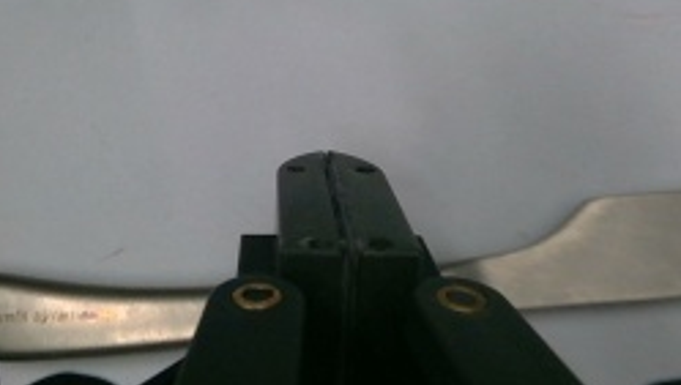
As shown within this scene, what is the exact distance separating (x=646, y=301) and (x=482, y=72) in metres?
0.06

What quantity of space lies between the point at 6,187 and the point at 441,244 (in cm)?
10.1

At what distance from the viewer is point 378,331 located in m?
0.08

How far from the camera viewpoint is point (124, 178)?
0.440 feet

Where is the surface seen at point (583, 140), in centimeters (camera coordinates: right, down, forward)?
(5.3, -1.2, 13.7)

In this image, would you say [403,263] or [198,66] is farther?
[198,66]

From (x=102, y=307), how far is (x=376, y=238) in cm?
7.1

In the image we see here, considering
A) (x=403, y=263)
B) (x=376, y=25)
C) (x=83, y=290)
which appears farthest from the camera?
(x=376, y=25)

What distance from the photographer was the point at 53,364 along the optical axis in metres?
0.12

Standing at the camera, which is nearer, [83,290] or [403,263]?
[403,263]

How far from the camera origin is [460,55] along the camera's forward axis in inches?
5.58

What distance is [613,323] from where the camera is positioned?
127 millimetres

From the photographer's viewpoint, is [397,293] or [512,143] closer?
[397,293]

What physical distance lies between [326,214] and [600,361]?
72 millimetres

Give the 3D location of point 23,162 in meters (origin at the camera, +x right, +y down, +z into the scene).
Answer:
(-0.076, -0.007, 0.135)

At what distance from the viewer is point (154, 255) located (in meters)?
0.13

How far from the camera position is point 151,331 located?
0.395 ft

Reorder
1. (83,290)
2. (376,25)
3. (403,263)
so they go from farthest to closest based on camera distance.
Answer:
1. (376,25)
2. (83,290)
3. (403,263)

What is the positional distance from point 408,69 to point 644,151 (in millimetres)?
53

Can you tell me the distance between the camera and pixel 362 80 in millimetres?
140

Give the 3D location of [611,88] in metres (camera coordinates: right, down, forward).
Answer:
(0.060, -0.024, 0.140)

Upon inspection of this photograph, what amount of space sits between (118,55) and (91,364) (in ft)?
0.24

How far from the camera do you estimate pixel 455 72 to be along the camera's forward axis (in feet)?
0.46
